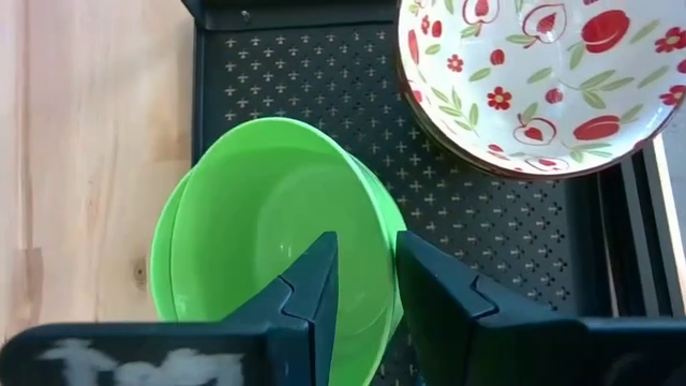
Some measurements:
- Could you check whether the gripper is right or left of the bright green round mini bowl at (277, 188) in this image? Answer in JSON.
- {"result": "right"}
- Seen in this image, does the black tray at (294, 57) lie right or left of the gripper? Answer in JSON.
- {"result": "left"}
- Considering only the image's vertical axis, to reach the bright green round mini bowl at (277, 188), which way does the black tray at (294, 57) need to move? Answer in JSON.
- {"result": "down"}
